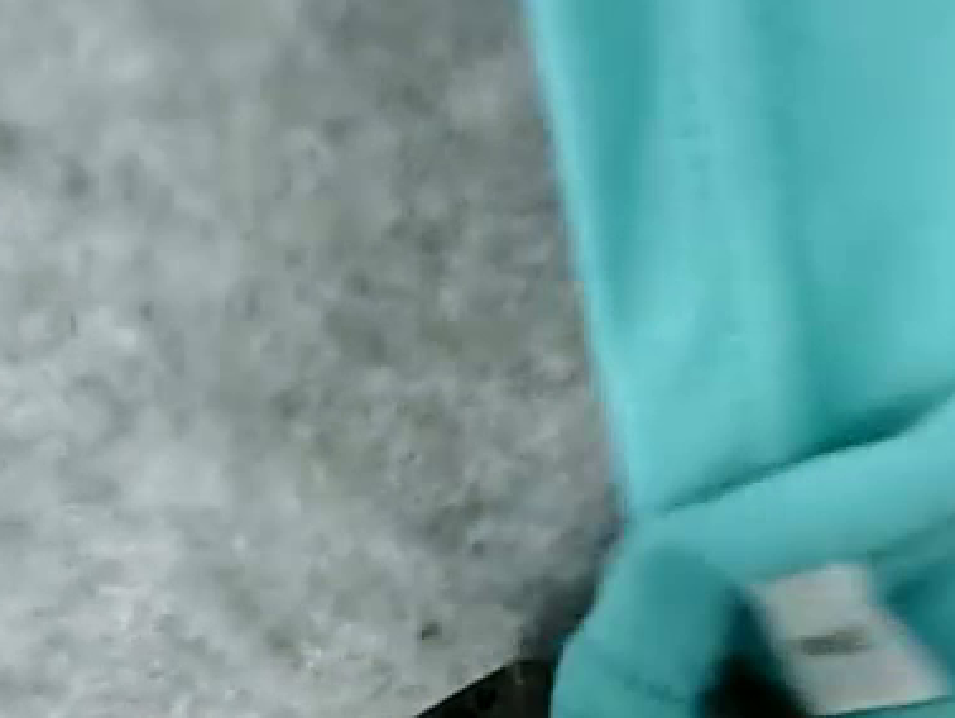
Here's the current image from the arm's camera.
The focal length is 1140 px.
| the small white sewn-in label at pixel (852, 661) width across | 0.5 inches |
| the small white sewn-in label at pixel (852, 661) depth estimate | 4.3 inches |
